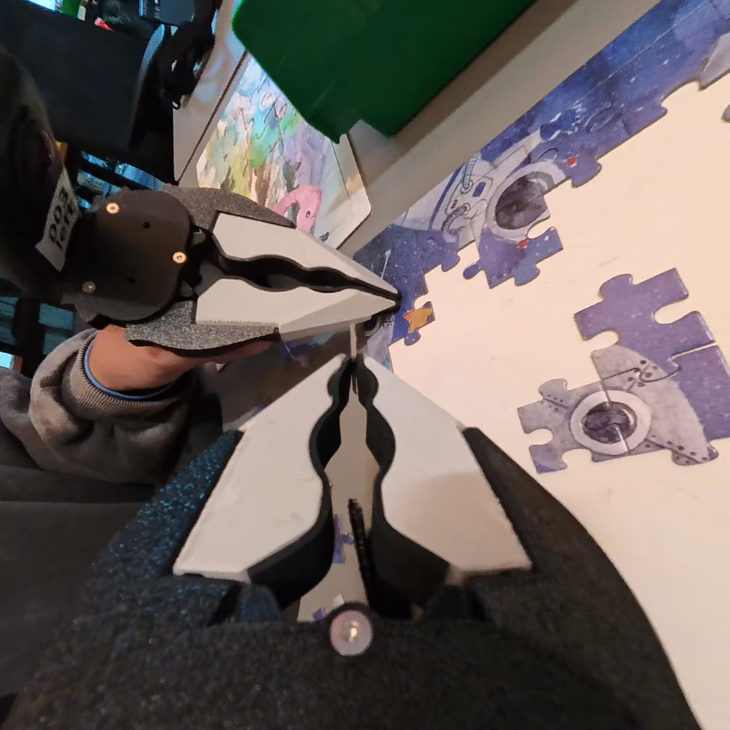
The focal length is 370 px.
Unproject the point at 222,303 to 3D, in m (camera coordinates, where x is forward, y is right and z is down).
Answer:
(0.187, -0.072, -0.030)

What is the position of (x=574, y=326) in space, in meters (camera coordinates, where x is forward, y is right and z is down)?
(0.147, 0.080, -0.014)

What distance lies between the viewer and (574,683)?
0.044 metres

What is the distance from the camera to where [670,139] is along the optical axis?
13.8 centimetres

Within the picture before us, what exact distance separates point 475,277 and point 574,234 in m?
0.043

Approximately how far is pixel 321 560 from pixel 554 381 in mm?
116

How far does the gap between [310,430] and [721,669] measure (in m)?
0.134

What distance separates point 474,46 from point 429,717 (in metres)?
0.258

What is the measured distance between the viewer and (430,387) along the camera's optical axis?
0.613 ft

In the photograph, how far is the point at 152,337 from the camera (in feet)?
0.585

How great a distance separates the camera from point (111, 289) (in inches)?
7.05

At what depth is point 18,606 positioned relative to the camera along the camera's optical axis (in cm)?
25.7

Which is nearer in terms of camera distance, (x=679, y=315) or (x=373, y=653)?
(x=373, y=653)

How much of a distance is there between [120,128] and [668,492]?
1.258 metres

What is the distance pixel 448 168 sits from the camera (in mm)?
205

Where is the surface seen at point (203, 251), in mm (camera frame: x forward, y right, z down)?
(201, -87, -59)

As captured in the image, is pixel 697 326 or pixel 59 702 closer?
pixel 59 702

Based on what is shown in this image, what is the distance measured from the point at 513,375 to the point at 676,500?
0.067m

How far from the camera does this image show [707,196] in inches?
5.01

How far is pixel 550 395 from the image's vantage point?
0.147m
